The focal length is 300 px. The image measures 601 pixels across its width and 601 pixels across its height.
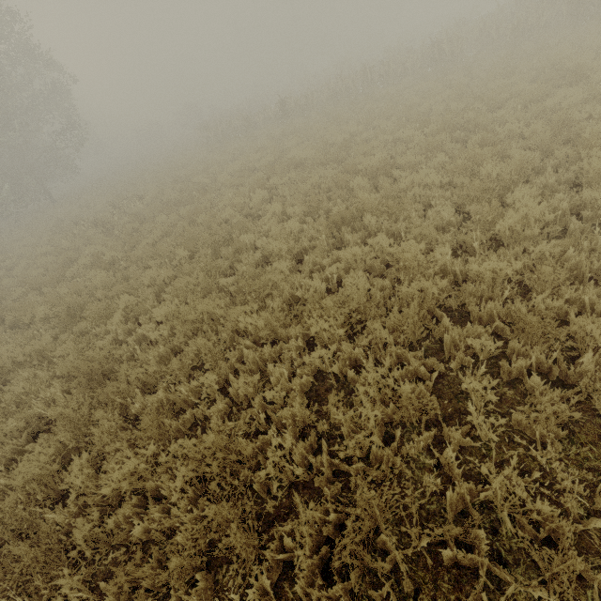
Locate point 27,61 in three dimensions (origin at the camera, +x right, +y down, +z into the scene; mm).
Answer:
(-19589, -17161, 21578)

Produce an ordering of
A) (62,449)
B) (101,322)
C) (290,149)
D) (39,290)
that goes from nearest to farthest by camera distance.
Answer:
(62,449)
(101,322)
(39,290)
(290,149)

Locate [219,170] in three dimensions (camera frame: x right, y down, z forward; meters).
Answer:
(-4.33, -6.94, 16.03)

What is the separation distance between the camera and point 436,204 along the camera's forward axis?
6.44 metres

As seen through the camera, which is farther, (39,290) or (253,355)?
(39,290)

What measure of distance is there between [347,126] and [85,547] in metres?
14.9

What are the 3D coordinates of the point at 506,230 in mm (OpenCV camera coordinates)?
(3178, -1079, 4633)

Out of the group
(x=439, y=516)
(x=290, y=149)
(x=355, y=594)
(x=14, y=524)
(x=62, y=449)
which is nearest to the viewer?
(x=355, y=594)

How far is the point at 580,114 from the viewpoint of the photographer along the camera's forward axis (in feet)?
23.2

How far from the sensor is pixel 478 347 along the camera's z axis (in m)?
3.52

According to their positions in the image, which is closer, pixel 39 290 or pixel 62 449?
pixel 62 449

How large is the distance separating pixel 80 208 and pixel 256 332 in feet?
72.9

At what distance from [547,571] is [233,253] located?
733 cm

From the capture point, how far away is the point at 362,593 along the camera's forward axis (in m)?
2.49

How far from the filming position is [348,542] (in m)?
2.42

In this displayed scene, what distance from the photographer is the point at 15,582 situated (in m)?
3.18

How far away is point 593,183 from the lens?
4691mm

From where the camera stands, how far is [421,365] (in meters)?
3.80

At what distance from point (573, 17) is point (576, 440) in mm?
22700

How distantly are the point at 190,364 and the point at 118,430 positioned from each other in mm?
1336

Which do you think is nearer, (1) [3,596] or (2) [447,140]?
(1) [3,596]

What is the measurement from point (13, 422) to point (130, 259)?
215 inches

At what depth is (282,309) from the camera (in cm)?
545
